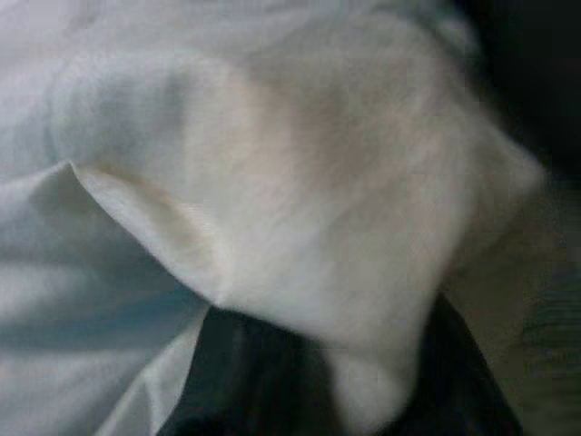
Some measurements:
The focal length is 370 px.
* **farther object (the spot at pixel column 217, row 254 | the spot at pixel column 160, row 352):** spot at pixel column 160, row 352
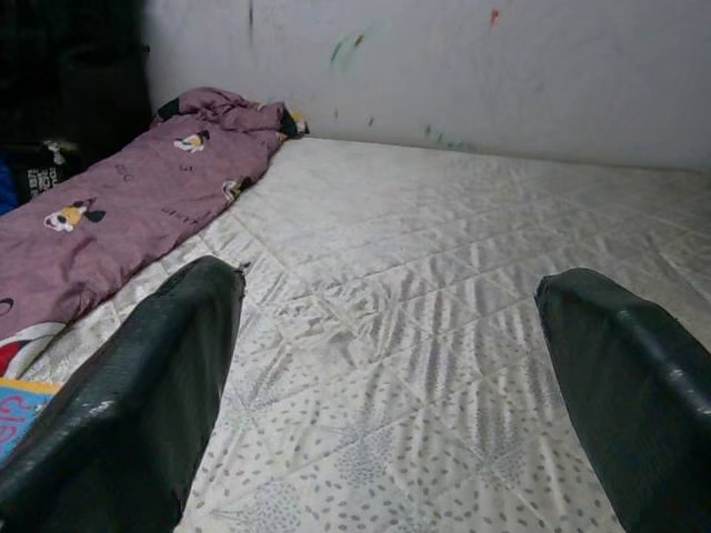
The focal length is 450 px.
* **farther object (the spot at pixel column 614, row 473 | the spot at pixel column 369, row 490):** spot at pixel column 369, row 490
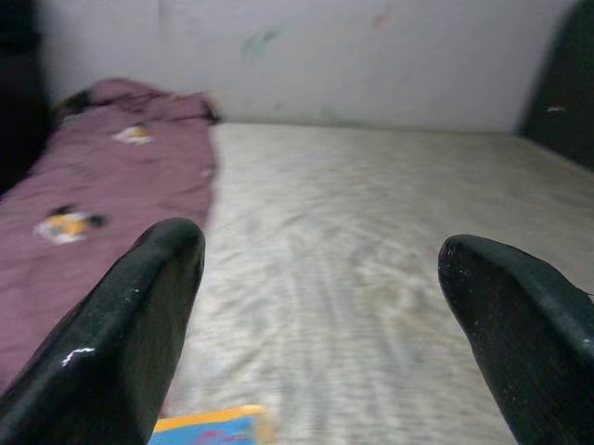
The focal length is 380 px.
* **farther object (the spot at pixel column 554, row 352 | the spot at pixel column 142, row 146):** spot at pixel column 142, row 146
